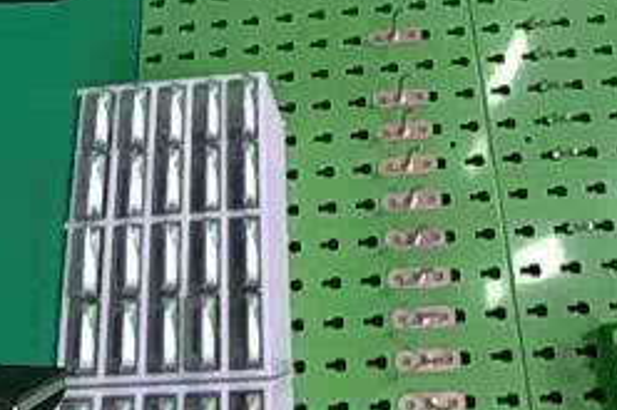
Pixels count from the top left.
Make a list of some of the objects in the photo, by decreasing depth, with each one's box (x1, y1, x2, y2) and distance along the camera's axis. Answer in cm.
1. metal pegboard hook: [368, 5, 425, 47], 78.1 cm
2. metal pegboard hook: [376, 70, 430, 109], 75.2 cm
3. metal pegboard hook: [378, 107, 435, 142], 73.6 cm
4. metal pegboard hook: [383, 184, 443, 211], 70.4 cm

